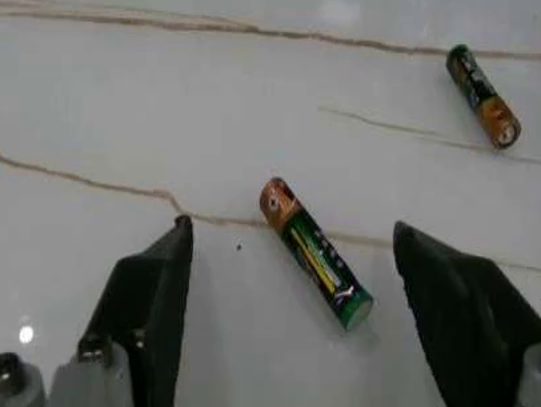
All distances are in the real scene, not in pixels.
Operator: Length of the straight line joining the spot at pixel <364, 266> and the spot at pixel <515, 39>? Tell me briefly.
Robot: 13.8 cm
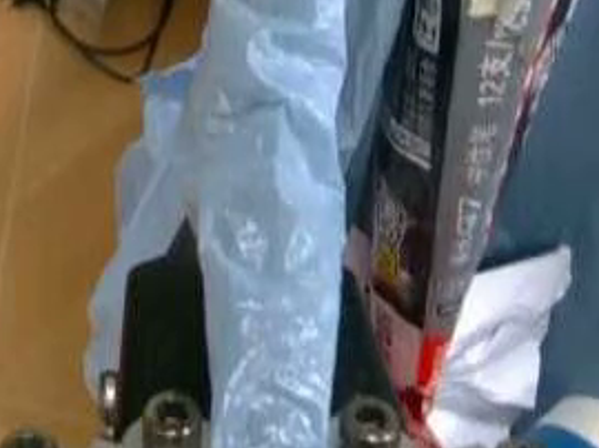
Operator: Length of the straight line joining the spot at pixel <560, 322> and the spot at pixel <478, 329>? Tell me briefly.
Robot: 3.1 cm
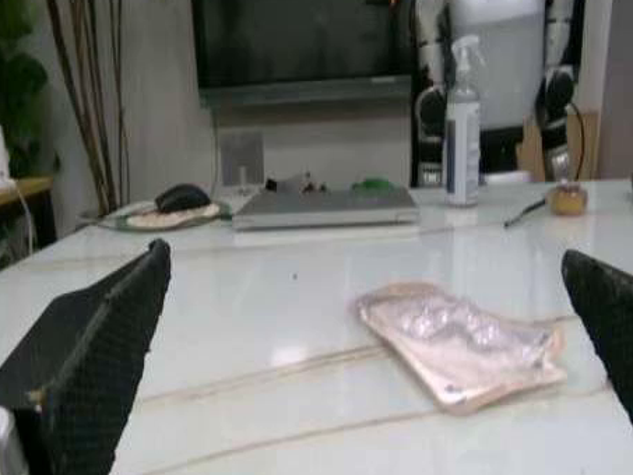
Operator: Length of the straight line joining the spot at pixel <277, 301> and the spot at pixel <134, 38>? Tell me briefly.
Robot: 245.5 cm
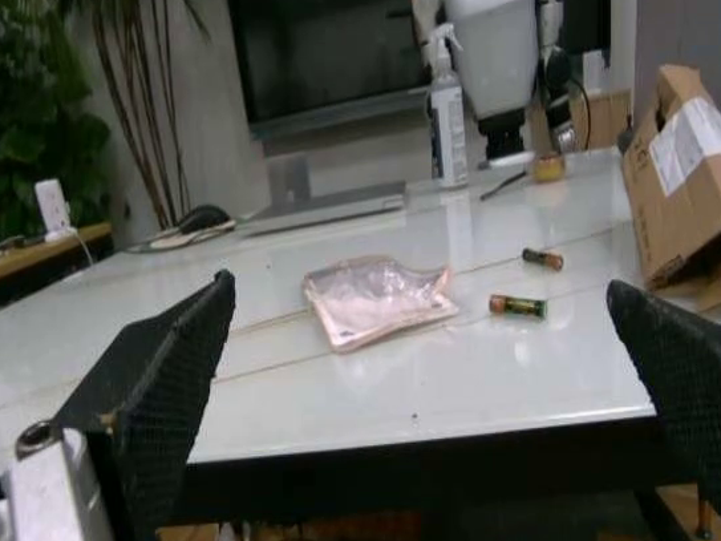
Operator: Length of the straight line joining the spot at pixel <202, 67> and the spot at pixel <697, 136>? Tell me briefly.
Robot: 270.4 cm
